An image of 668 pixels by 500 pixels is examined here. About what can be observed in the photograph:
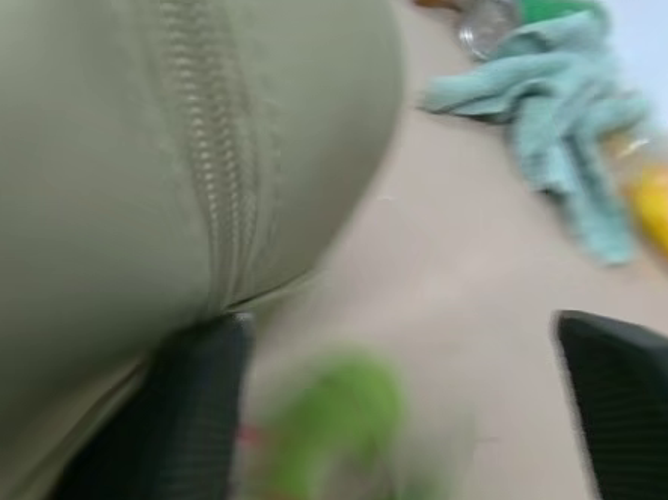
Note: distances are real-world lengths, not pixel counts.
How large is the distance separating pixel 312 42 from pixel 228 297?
38mm

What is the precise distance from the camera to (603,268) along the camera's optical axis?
36.4cm

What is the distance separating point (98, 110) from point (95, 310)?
2.3 cm

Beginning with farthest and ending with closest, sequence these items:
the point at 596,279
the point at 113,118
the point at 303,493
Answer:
the point at 596,279
the point at 303,493
the point at 113,118

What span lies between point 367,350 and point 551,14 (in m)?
0.361

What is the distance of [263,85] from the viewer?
7.6 cm

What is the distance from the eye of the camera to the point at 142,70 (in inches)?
2.64

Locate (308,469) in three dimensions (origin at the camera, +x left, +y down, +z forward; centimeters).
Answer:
(0.8, 7.0, 18.9)

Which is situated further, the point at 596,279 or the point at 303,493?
the point at 596,279

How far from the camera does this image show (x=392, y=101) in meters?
0.108

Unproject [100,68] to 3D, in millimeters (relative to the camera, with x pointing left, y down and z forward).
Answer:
(25, -20, 65)

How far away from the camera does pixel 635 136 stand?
460 millimetres

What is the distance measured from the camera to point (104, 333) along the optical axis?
2.90 inches

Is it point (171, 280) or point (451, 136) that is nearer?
point (171, 280)

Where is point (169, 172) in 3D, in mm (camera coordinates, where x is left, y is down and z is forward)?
(19, -9, 71)

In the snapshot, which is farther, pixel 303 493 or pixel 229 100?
pixel 303 493

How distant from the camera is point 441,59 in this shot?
0.444m

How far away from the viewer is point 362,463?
0.653 feet

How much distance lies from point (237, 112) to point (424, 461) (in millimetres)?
169

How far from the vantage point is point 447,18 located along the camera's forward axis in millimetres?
494

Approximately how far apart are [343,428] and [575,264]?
209 mm

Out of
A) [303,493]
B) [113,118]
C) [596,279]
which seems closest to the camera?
[113,118]

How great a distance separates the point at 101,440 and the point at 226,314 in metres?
0.031
